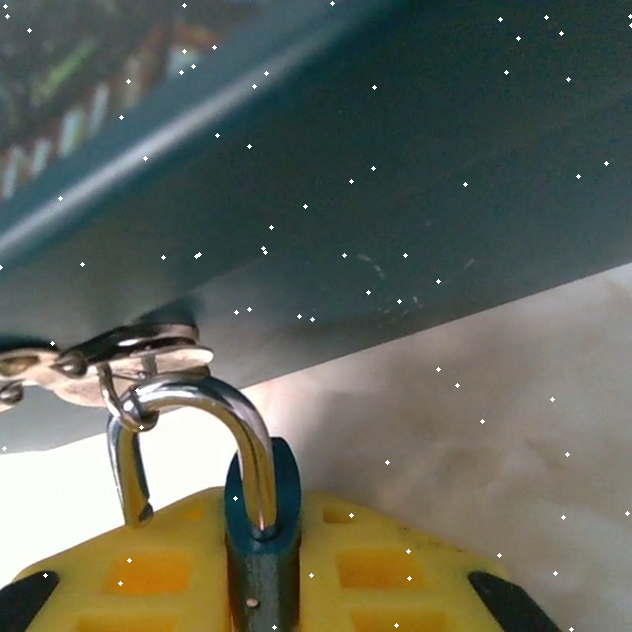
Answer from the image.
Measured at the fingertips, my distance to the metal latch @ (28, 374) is 2in.
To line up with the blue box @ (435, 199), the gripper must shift right.
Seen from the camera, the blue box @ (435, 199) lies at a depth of 2in.
